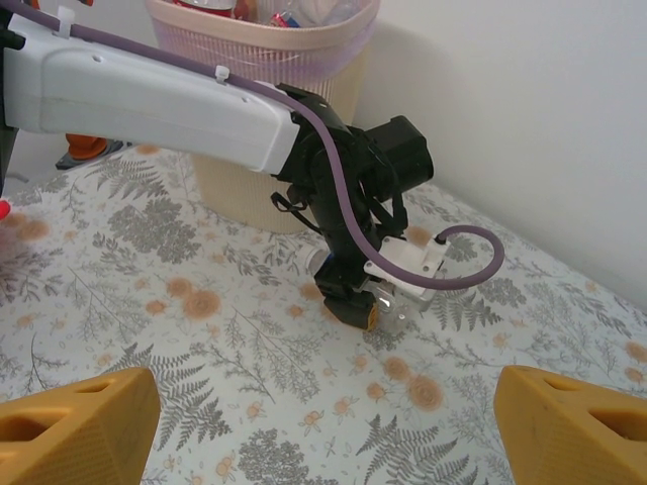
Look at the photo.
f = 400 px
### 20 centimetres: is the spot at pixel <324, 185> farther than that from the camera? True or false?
True.

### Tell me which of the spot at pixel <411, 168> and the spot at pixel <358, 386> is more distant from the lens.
spot at pixel <358, 386>

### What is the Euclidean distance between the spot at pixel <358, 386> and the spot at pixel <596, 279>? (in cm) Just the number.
45.8

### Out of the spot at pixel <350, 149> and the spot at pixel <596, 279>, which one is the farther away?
spot at pixel <596, 279>

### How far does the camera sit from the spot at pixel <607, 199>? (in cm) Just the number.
57.6

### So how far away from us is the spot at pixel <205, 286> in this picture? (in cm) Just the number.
52.6

